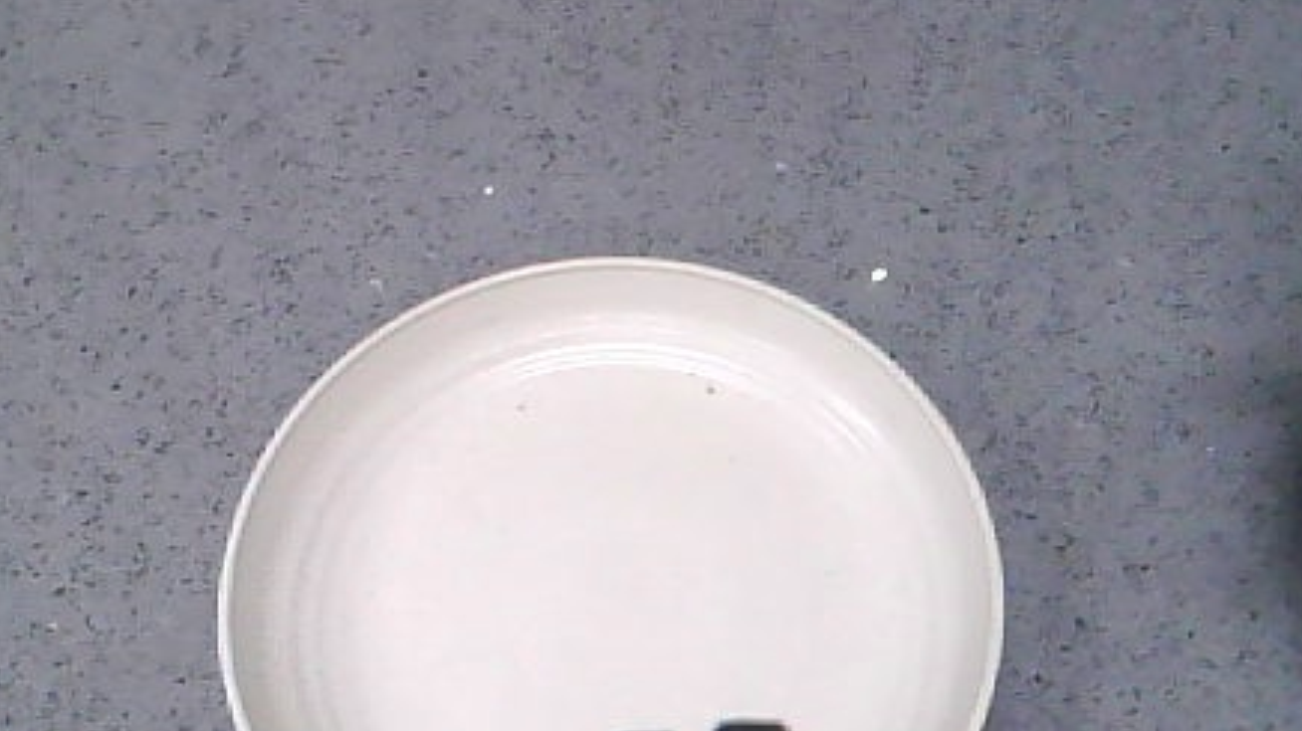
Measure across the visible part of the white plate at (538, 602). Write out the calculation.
Real size: about 19.2 cm
Endpoints: (226, 670), (985, 505)
Apparent size = sqrt((985 - 226)^2 + (670 - 505)^2) = 777 px
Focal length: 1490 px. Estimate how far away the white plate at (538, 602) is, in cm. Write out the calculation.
Depth = focal length * real size / apparent size = 1490 * 19.2 / 777 = 36.8 cm
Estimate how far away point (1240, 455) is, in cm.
42.7
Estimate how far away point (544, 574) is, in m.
0.392
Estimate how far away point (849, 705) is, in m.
0.374
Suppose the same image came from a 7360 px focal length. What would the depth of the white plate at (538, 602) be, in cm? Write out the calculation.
Depth = focal length * real size / apparent size = 7360 * 19.2 / 777 = 181.9 cm
